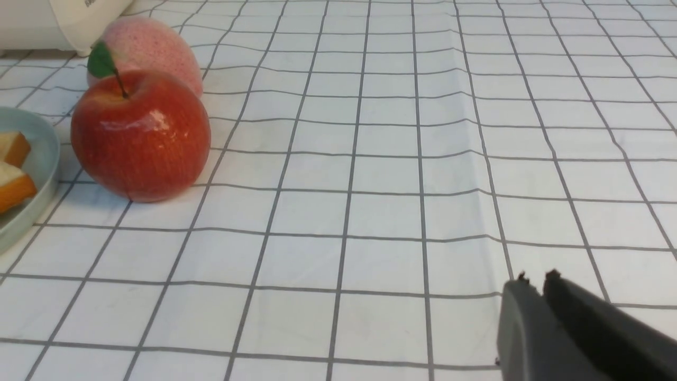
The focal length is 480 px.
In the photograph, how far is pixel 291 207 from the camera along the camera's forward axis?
0.308 metres

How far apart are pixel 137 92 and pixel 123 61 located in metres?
0.068

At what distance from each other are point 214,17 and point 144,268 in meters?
0.335

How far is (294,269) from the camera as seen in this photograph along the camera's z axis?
272 mm

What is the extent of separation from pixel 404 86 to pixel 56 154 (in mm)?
267

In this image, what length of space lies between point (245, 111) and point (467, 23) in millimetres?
249

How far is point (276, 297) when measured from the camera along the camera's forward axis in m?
0.259

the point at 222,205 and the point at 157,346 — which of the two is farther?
the point at 222,205

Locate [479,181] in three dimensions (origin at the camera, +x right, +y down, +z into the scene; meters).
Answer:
(0.087, -0.012, 0.319)

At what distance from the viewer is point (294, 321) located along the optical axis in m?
0.248

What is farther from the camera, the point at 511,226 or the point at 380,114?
the point at 380,114

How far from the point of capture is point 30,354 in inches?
9.40

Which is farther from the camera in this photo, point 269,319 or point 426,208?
point 426,208

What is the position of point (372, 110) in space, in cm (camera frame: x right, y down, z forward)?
(1.9, -7.1, 38.4)

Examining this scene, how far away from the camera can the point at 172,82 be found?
0.953 ft

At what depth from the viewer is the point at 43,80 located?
0.434 metres

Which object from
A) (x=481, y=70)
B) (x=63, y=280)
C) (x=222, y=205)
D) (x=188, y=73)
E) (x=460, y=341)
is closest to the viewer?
(x=460, y=341)

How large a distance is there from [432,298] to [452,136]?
144 mm

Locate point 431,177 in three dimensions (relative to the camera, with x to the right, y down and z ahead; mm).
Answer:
(56, -15, 324)

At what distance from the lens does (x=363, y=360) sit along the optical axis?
0.759 ft

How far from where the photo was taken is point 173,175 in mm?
290

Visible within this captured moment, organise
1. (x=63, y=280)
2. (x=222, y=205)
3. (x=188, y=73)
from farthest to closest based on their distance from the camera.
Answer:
(x=188, y=73) > (x=222, y=205) > (x=63, y=280)
